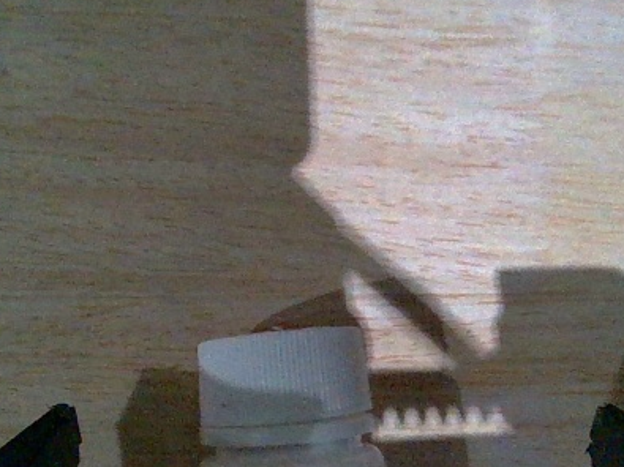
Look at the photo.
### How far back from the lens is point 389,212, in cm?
12.3 centimetres.

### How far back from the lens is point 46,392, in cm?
10.8 centimetres.

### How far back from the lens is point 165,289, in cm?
11.5 centimetres.

